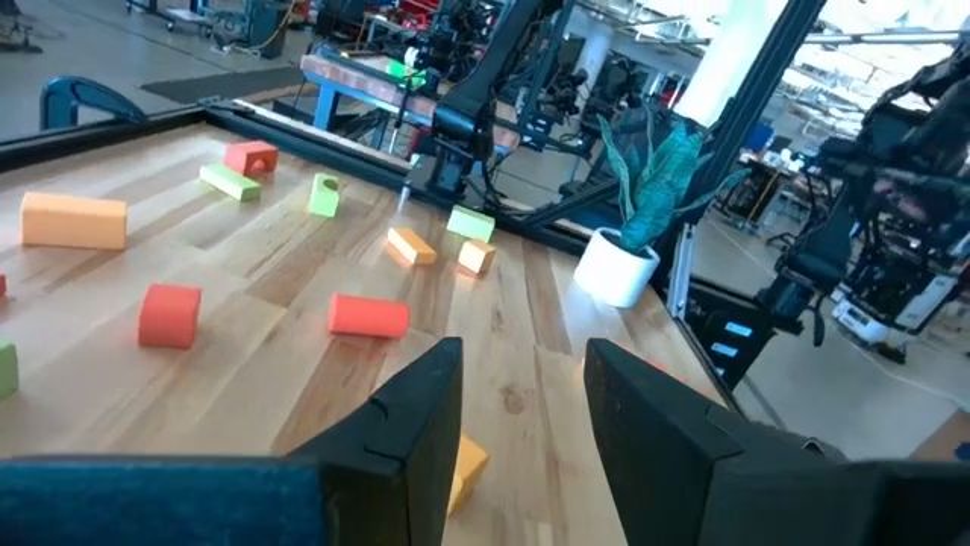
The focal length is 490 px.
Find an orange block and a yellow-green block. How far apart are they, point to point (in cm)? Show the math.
Orange block: at (65, 220), depth ≈ 36.1 cm
Yellow-green block: at (473, 225), depth ≈ 68.9 cm
Offset across the image ≈ 29.5 cm
Depth offset = 68.9 - 36.1 = 32.8 cm
Total distance = √(offset across the image² + depth offset²) = √(29.5² + 32.8²) = 44.1 cm
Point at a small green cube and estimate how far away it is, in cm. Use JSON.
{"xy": [325, 194], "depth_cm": 58.0}
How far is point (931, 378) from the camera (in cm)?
402.2
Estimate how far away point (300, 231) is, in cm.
53.0
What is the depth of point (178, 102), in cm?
330.4
